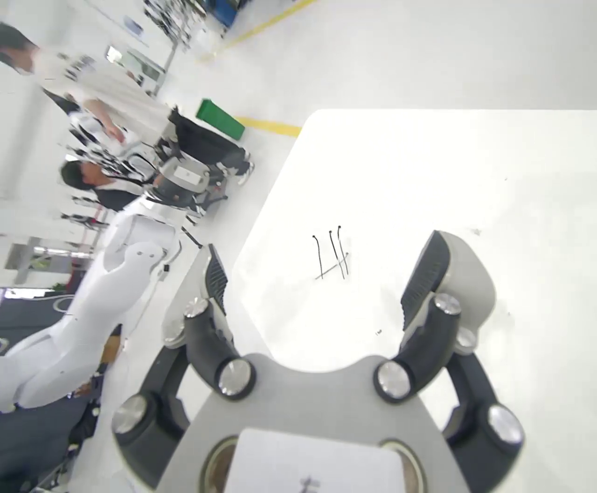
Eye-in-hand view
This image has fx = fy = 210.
What depth does the camera see pixel x=256, y=52 at? A rough figure will do.
=> around 2876 mm
Which is farther away in this picture, pixel x=200, y=298 or pixel x=526, y=467?
=> pixel x=526, y=467
farther from camera: pixel x=388, y=87 or pixel x=84, y=404?
=> pixel x=84, y=404
Pixel x=389, y=317 — depth? A rough figure will do.
=> around 330 mm
Please determine how far apart pixel x=526, y=467 and pixel x=388, y=87 are. A rough figure will do.
=> around 1627 mm
Can you tell how far pixel x=439, y=308 is from the camera? A rough figure will do.
=> around 73 mm
In the actual world, pixel x=200, y=298 is how far from pixel x=389, y=317? A rough figure will do.
=> around 314 mm
